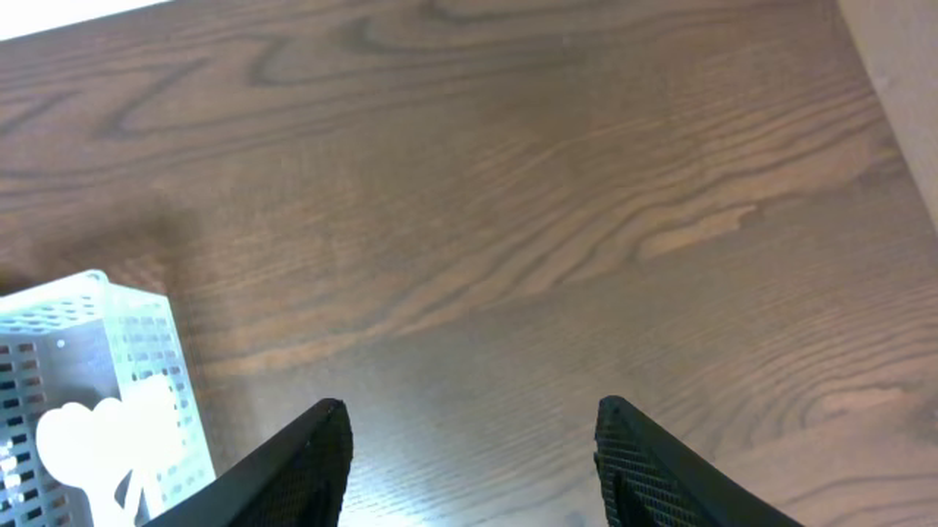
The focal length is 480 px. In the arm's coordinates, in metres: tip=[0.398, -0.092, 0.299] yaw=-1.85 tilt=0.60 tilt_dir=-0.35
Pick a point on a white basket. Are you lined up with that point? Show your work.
White basket: pixel (90, 338)
Spot straight below the gripper: (448, 364)
Error right in the image ≈ -0.296 m
Error up in the image ≈ 0.018 m
Image right, in the arm's axes = (cos(yaw), sin(yaw)) = (cos(-1.85), sin(-1.85)) = (-0.276, -0.961)
Image up, in the arm's axes = (-sin(yaw), cos(yaw)) = (0.961, -0.276)
Move = error right × image right + error up × image up = -0.296 × (-0.276, -0.961) + 0.018 × (0.961, -0.276) = (0.099, 0.279) m
Target = tip + move = (0.398, -0.092) + (0.099, 0.279) = (0.497, 0.187) m
Length of the move = √(0.099² + 0.279²) = 0.296 m
Lined up (within 0.02 m)? 0.296 ≥ 0.02, so no
